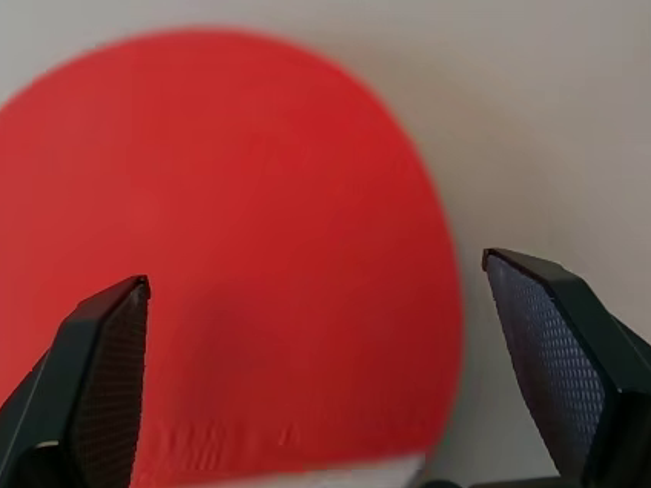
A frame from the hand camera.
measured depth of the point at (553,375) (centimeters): 10.4
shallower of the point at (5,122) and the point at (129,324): point at (129,324)
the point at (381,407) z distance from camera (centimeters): 17.8
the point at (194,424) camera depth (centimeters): 17.3
